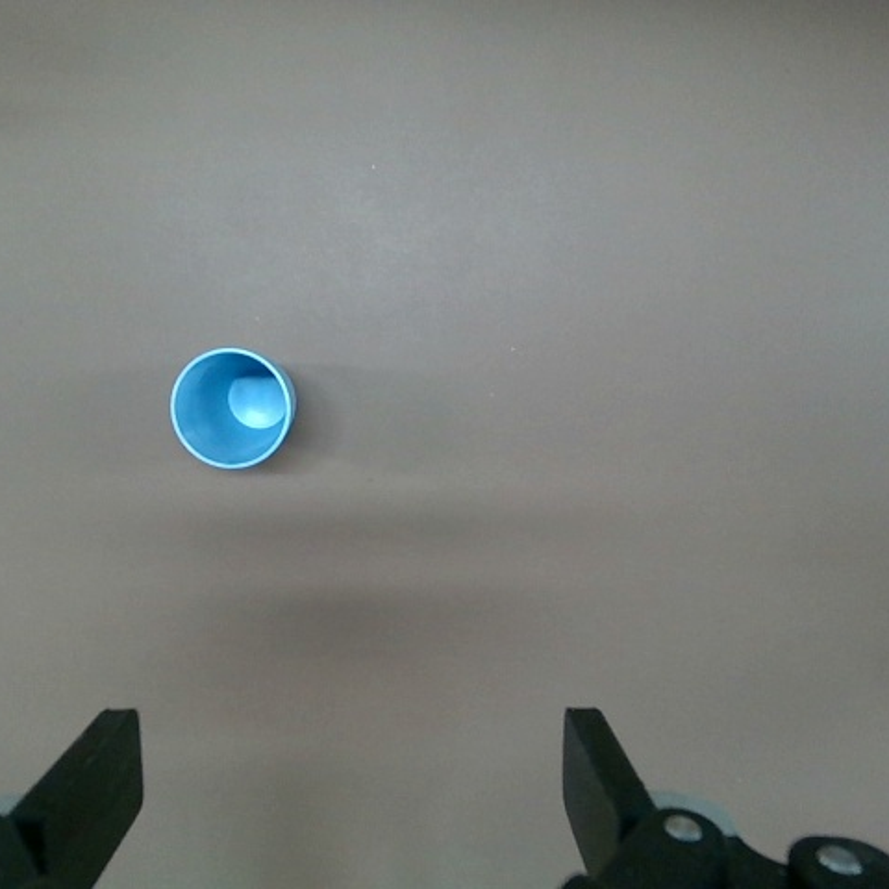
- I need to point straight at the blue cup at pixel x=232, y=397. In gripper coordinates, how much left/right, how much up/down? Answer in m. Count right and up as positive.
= (-0.124, 0.070)
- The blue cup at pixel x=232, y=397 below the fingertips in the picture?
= no
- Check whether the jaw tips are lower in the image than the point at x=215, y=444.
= yes
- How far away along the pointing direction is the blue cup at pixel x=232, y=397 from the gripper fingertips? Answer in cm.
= 41.4
